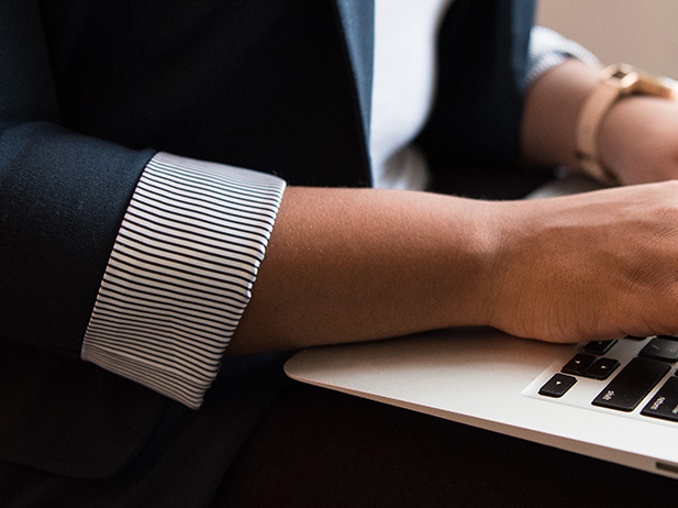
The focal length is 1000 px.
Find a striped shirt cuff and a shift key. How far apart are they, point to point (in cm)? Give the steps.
Striped shirt cuff: at (180, 275), depth ≈ 49.6 cm
Shift key: at (632, 384), depth ≈ 47.0 cm
Difference across the image ≈ 22.5 cm
Depth difference = 49.6 − 47.0 = 2.6 cm
Straight-line distance = √(difference across the image² + depth difference²) = √(22.5² + 2.6²) = 22.6 cm
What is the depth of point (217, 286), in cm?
49.9
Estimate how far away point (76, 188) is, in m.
0.493
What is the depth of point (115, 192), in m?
0.500
